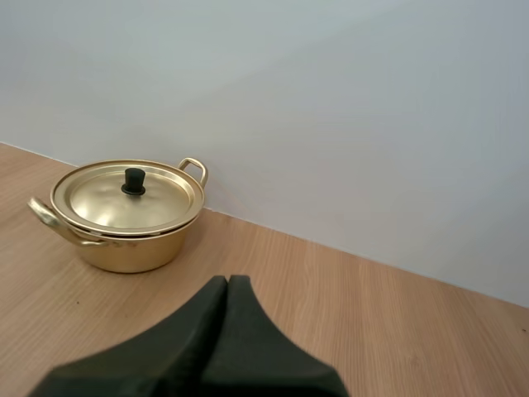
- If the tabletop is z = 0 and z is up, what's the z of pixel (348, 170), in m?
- 0.129 m
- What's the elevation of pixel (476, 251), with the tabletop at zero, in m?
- 0.068 m
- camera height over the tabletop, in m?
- 0.291 m
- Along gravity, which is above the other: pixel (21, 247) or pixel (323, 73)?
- pixel (323, 73)
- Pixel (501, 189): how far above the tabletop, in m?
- 0.166 m
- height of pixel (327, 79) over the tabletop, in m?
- 0.237 m
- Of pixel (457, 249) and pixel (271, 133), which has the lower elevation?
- pixel (457, 249)
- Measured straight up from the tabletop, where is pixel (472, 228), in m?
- 0.100 m
